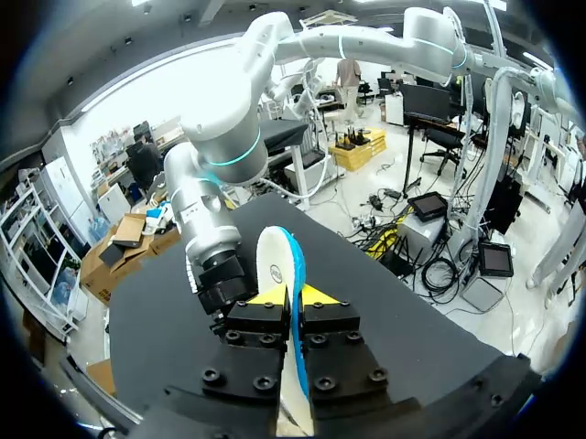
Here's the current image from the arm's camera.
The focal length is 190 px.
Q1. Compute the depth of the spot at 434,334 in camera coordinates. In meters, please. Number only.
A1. 0.202

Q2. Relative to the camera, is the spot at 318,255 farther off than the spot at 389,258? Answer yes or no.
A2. No.

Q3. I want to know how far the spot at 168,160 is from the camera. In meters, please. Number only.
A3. 0.306

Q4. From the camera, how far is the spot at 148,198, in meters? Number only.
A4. 1.131

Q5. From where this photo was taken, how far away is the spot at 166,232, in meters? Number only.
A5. 1.008

